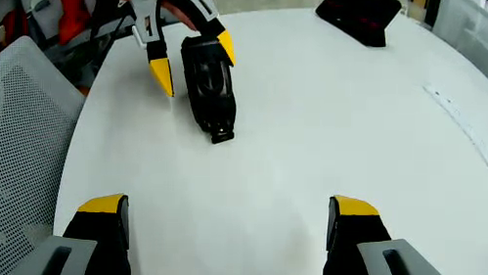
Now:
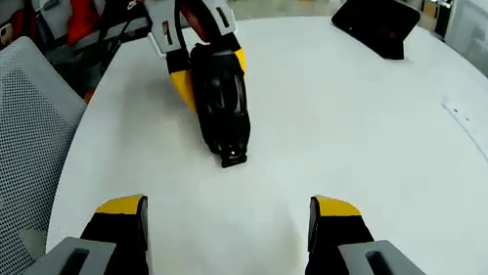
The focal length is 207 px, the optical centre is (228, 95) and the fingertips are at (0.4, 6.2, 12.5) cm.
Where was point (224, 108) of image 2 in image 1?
[212, 89]
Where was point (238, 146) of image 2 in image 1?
[226, 123]
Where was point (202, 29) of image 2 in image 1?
[191, 22]
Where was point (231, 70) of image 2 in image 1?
[217, 57]
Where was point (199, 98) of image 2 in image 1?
[191, 83]
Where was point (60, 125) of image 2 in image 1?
[60, 119]
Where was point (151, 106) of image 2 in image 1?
[146, 96]
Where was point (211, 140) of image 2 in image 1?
[202, 119]
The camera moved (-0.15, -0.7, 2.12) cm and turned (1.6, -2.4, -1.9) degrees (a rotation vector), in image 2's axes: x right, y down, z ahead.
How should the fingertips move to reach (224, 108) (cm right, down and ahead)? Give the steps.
Match in image 1: (212, 89)
Lens distortion: too large to triangulate
Depth ≈ 17.3 cm
Right of the camera = (x − centre x) × depth ÷ focal length = (224 − 228) × 17.3 ÷ 207 = -0.3 cm
Down from the camera = (y − centre y) × depth ÷ focal length = (108 − 95) × 17.3 ÷ 207 = 1.1 cm
From the fingertips = (right, down, depth) − fingertips = (-0.3, 1.1, 17.3) − (0.4, 6.2, 12.5) = (-0.7, -5.1, 4.8) cm
Is that point where the fingertips would close? no
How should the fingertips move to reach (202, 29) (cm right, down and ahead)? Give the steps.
Match in image 1: (191, 22)
Lens distortion: small
With the camera's turn undone = (191, 22) rotated by (-1.6, 2.4, 1.9) degrees = (202, 28)
Disparity in y = 28 − 29 = -1 px, too small to triangulate
Depth ≈ 23.9 cm
Right of the camera ≈ -3.1 cm
Down from the camera ≈ -7.9 cm
From the fingertips = (right, down, depth) − fingertips = (-3.1, -7.9, 23.9) − (0.4, 6.2, 12.5) = (-3.5, -14.1, 11.4) cm
Is that point where the fingertips would close? no
